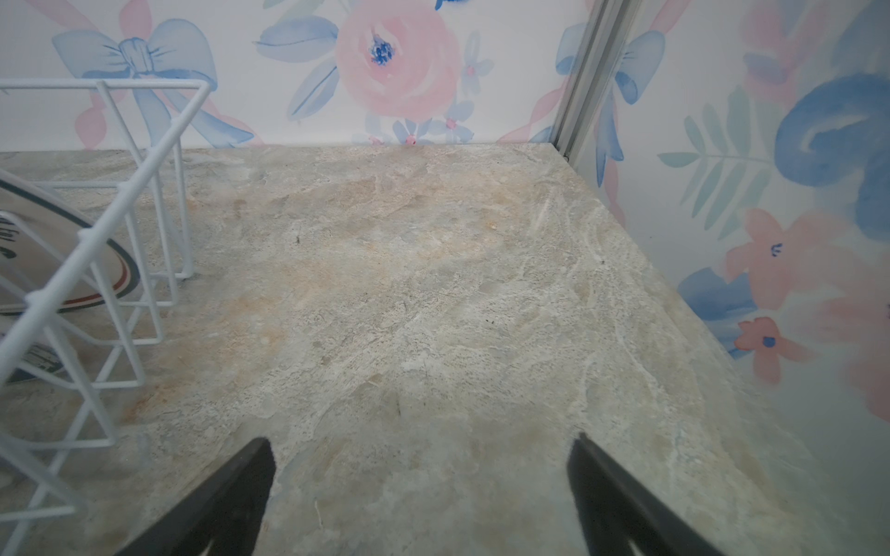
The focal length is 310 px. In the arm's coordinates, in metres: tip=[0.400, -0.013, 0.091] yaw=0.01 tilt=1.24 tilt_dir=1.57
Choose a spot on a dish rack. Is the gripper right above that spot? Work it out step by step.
Dish rack: at (81, 263)
Spot straight below the gripper: (409, 513)
Error right in the image ≈ -0.100 m
Error up in the image ≈ 0.037 m
Image right, in the arm's axes = (cos(yaw), sin(yaw)) = (cos(0.01), sin(0.01)) = (1.000, 0.010)
Image up, in the arm's axes = (-sin(yaw), cos(yaw)) = (-0.010, 1.000)
Move = error right × image right + error up × image up = -0.100 × (1.000, 0.010) + 0.037 × (-0.010, 1.000) = (-0.100, 0.036) m
Target = tip + move = (0.400, -0.013) + (-0.100, 0.036) = (0.300, 0.023) m
Length of the move = √((-0.100)² + 0.036²) = 0.106 m
Lined up (within 0.02 m)? 0.106 ≥ 0.02, so no
